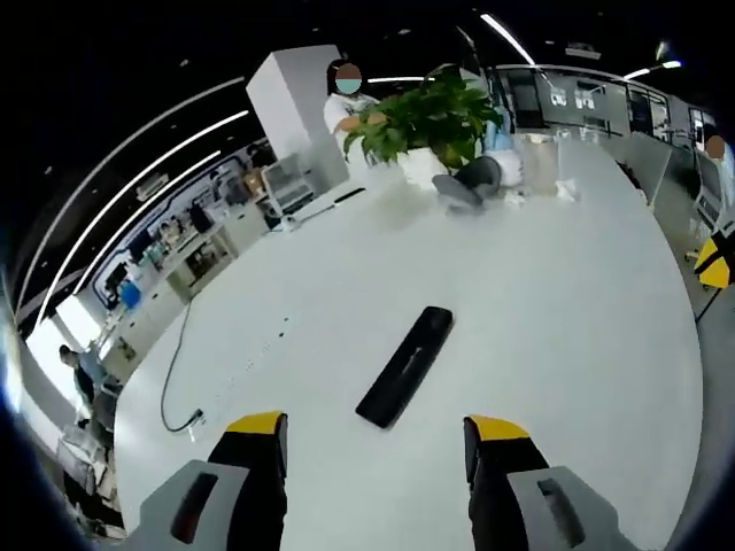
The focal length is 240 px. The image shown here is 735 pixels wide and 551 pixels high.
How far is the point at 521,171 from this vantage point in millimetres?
445

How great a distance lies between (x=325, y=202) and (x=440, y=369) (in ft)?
2.62

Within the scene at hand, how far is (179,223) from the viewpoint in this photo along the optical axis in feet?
8.94

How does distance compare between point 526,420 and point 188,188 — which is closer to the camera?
point 526,420

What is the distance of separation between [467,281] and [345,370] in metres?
0.20

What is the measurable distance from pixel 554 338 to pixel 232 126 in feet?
20.04

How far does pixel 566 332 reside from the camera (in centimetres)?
20.6

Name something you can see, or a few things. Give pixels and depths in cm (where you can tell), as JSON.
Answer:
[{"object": "dark cable", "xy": [169, 379]}, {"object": "clear container", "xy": [538, 168]}, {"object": "black remote control", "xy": [404, 365], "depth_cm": 24.3}, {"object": "white bench", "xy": [551, 311], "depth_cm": 23.1}, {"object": "person", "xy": [343, 109]}, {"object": "potted plant", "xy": [425, 115], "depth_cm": 40.4}]

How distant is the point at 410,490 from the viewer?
0.15 meters

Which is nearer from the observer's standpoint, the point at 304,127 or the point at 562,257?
the point at 562,257

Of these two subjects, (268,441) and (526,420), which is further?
(526,420)

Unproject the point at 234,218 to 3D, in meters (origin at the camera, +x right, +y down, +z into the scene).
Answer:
(-1.517, -0.805, 2.101)

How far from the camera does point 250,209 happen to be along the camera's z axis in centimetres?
217.5

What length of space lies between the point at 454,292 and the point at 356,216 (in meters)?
0.41

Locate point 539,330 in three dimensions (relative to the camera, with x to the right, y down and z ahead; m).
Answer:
(0.173, 0.037, 0.223)

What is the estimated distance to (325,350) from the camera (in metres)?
0.31

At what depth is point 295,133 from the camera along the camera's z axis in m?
2.37

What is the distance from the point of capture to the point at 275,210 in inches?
89.83
